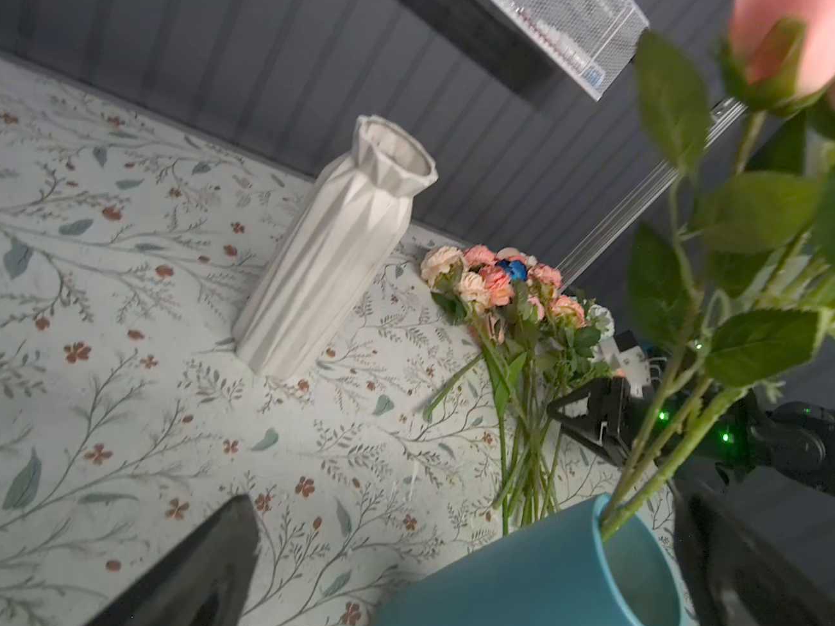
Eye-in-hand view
(1) Gripper's trailing side when heading for the blue vase seen at (551, 592), camera view: right or left?
Solution: Left.
(2) If someone named the wrong side of the blue vase seen at (551, 592) for the white vase seen at (346, 231) from the camera's view, which side would a correction say: left or right?
Solution: Left.
(3) Scanning the photo from top to bottom, do you reach the blue vase seen at (551, 592) after the white vase seen at (346, 231)?
Solution: Yes.
